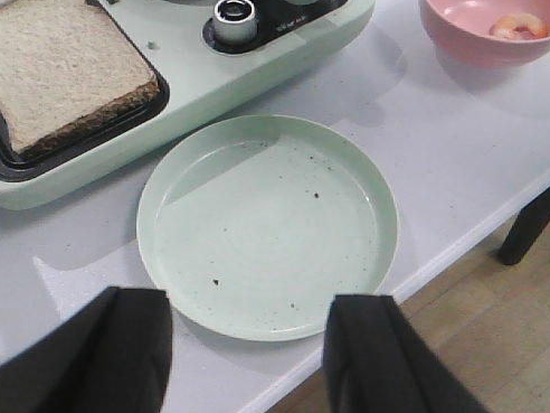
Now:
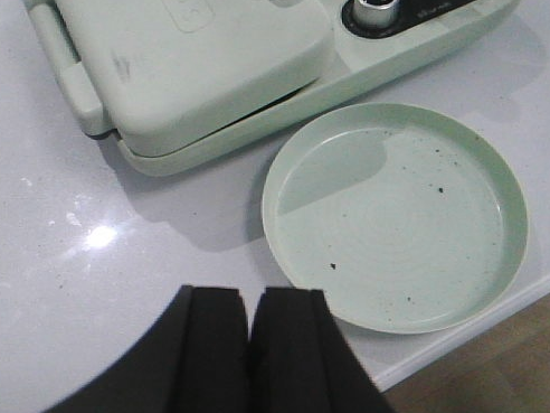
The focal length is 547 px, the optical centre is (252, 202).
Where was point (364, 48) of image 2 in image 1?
[228, 64]
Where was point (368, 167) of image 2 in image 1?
[245, 180]
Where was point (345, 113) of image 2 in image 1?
[218, 129]
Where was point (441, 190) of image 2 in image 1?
[316, 196]
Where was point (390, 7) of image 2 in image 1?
[248, 22]
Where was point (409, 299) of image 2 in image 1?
[293, 305]
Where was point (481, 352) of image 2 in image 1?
hidden
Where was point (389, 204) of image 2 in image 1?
[268, 214]
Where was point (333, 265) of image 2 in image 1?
[216, 281]
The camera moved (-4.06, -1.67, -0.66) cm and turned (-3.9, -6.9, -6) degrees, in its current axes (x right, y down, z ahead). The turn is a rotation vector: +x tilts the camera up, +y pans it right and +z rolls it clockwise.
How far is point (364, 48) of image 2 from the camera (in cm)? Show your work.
In image 1: (228, 64)
Lens distortion: small
Without the rotation = (228, 64) rotated by (3.9, 6.9, 6) degrees = (311, 25)
Disparity in x = 311 - 364 = -53 px
Pixels from centre = 311 - 252 = 59 px
Depth = (focal length * move right - pixels from centre * move ahead) / disparity = (547 * (-4.06) - 59 * (-0.66)) / (-53) = (-2220.82 - (-38.94)) / (-53) = -2181.88 / (-53) = 41.2 cm
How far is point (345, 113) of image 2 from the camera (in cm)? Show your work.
In image 1: (218, 129)
Lens distortion: small
Without the rotation = (218, 129) rotated by (3.9, 6.9, 6) degrees = (294, 91)
Disparity in x = 294 - 345 = -51 px
Pixels from centre = 294 - 252 = 42 px
Depth = (focal length * move right - pixels from centre * move ahead) / disparity = (547 * (-4.06) - 42 * (-0.66)) / (-51) = (-2220.82 - (-27.72)) / (-51) = -2193.1 / (-51) = 43.0 cm
